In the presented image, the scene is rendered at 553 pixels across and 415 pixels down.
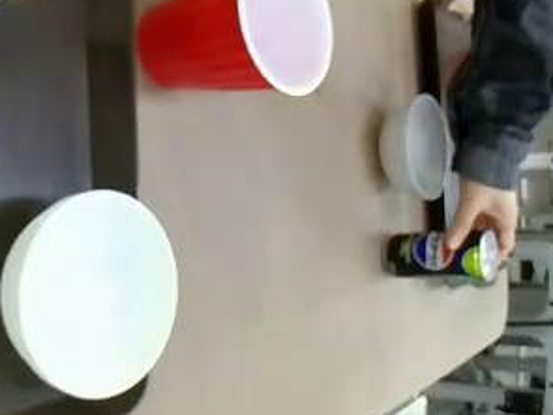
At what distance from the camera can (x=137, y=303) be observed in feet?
1.259

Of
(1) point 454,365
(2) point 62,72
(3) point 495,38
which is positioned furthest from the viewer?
(1) point 454,365

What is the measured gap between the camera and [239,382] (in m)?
0.536

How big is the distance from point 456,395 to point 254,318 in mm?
2693

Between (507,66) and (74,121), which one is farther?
(507,66)

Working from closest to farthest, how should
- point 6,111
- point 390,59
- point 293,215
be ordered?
point 6,111 → point 293,215 → point 390,59

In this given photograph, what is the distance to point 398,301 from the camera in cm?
76.9

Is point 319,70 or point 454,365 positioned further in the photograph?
point 454,365

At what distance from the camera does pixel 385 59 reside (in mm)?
753

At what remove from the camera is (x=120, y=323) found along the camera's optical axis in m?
0.374

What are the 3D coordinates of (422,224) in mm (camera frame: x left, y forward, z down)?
(-180, 824, 19)

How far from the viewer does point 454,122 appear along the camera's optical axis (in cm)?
75.8

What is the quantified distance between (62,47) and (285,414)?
1.206 feet

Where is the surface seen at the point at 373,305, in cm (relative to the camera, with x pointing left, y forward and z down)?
(-10.5, 72.0, 10.3)

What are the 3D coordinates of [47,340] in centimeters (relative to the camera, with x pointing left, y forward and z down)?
(11.7, 32.9, 6.7)

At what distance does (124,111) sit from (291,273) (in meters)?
0.243

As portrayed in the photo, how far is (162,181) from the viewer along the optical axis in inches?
18.56

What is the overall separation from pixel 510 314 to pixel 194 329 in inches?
82.32

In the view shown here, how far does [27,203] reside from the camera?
14.77 inches

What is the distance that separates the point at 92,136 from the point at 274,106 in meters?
0.205

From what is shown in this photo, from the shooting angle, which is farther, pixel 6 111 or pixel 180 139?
pixel 180 139

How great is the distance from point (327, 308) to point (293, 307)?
0.058 metres

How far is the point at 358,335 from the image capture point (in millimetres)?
695
